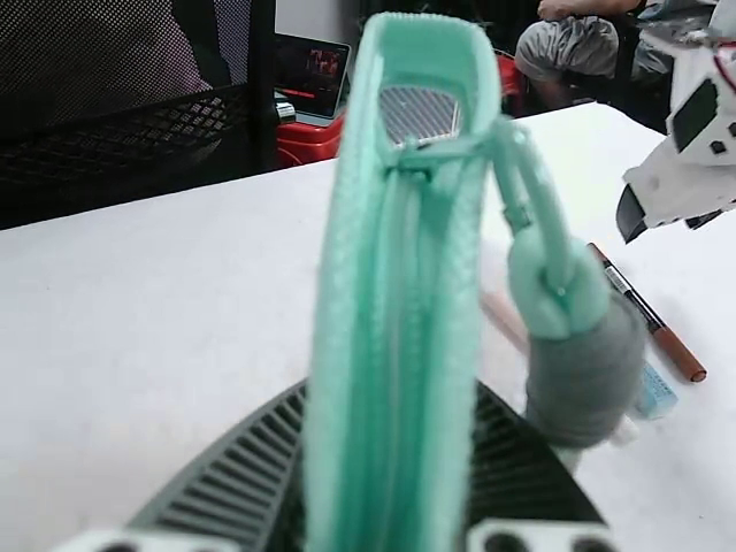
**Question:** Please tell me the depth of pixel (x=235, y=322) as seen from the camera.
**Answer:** about 0.357 m

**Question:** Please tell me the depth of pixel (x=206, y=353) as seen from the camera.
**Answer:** about 0.335 m

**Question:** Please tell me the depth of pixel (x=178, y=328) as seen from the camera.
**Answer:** about 0.352 m

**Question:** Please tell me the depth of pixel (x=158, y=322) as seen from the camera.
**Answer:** about 0.356 m

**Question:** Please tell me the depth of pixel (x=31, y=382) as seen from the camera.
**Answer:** about 0.315 m

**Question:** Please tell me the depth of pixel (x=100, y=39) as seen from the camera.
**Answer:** about 0.586 m

